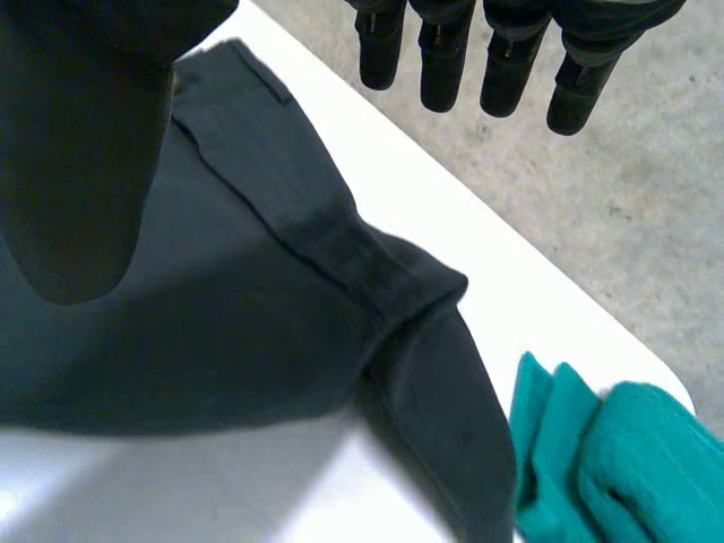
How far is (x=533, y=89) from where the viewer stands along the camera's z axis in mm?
543

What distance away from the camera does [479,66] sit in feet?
1.840

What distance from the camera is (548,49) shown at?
51.7 cm

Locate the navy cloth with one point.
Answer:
(260, 304)

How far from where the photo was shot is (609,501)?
0.269m

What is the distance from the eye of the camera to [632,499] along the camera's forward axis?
0.266 meters

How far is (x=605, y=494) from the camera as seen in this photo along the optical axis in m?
0.271

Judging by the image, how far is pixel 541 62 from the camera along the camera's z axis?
20.77 inches

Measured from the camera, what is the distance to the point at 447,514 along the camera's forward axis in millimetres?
236
